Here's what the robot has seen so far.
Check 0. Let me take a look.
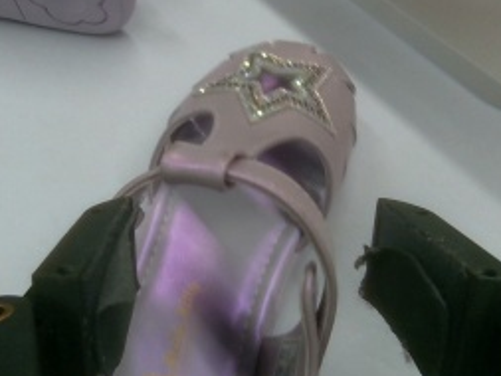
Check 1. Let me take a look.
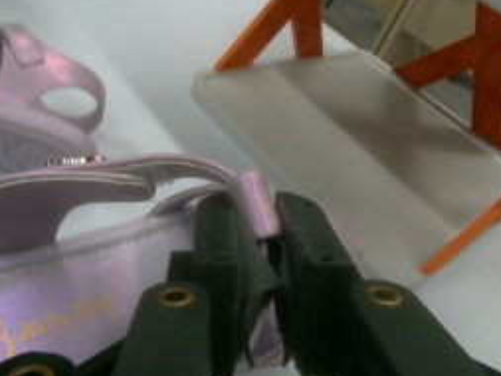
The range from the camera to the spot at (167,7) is 46.5 centimeters.
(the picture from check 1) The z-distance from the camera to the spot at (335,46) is 52.6 centimeters.
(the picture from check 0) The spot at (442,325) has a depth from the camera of 7.6 centimeters.
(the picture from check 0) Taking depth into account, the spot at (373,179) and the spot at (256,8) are 12.2 centimeters apart.
